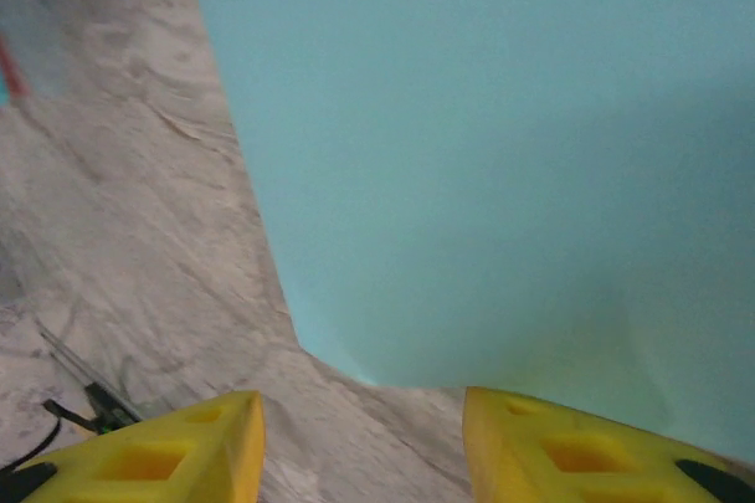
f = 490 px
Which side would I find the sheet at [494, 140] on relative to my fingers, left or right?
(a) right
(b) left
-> (a)
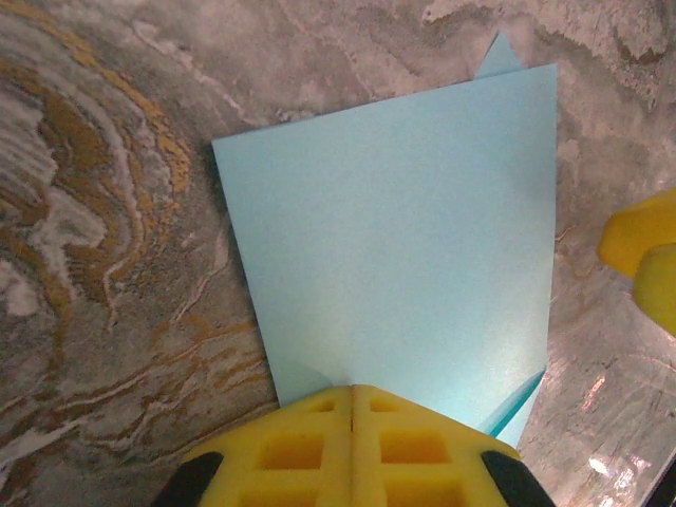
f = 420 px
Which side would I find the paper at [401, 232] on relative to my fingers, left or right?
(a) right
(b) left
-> (a)
